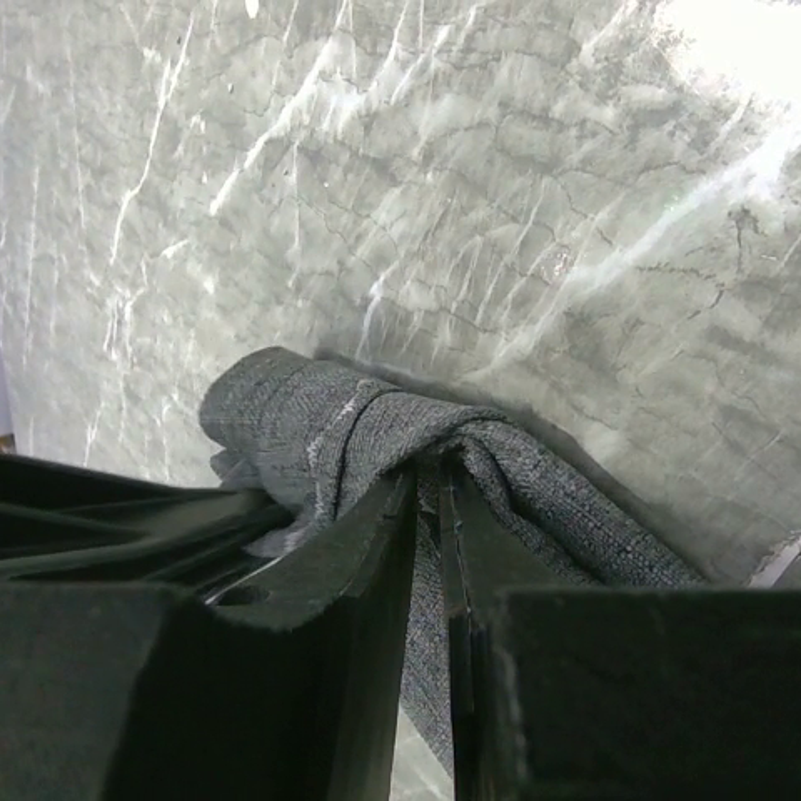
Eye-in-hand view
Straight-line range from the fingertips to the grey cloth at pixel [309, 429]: 3 cm.
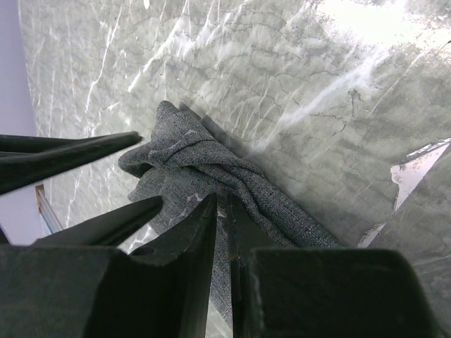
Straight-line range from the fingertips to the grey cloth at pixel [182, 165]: 3 cm.
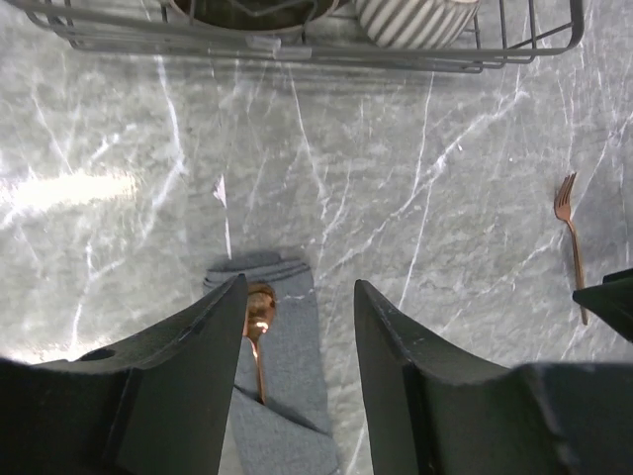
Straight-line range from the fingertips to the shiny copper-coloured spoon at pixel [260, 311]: 18 cm.
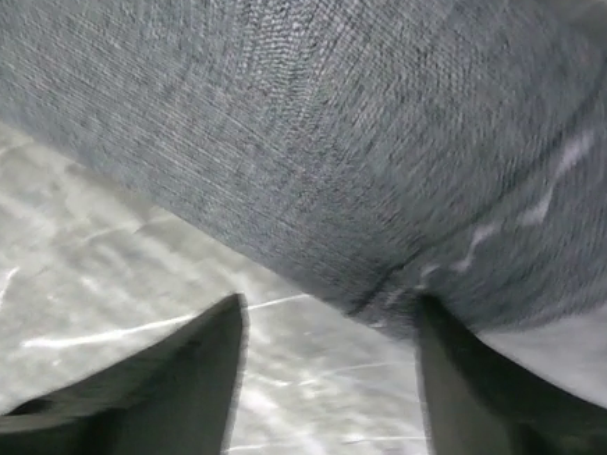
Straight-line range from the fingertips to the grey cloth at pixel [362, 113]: 5 cm.
